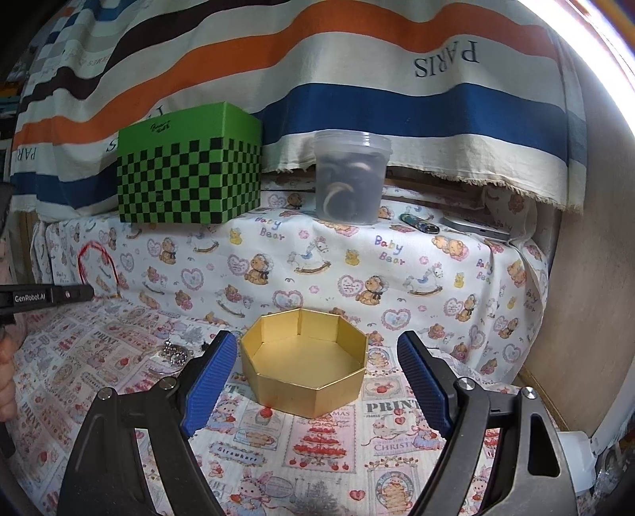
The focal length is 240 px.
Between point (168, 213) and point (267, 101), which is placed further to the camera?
point (267, 101)

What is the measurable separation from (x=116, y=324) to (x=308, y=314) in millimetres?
279

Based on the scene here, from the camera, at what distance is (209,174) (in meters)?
0.219

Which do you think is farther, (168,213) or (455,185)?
(455,185)

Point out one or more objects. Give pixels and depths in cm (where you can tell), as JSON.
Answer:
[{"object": "green checkered box", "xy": [190, 178], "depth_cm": 22.1}, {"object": "silvery jewelry", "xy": [174, 353], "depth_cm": 23.3}, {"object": "cloudy plastic tub", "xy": [351, 176], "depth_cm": 24.7}, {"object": "gold box", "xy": [303, 363], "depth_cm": 24.7}, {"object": "red bracelet", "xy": [97, 263]}]

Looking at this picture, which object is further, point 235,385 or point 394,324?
point 394,324

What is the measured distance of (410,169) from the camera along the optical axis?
345 mm

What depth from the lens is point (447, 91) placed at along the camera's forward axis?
21.0 centimetres

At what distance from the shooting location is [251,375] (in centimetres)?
19.5

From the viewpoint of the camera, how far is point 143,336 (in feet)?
0.798

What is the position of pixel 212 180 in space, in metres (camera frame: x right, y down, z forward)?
(-0.108, -0.090, 0.221)

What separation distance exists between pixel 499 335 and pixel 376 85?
0.382 m

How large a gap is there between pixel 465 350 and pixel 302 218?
28.2 cm

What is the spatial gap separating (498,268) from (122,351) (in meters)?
0.456

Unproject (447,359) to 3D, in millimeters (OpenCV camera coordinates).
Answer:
(165, 117, 262)

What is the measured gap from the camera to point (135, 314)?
287mm

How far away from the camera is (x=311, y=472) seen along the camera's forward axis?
12.8 cm

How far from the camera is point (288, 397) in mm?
176
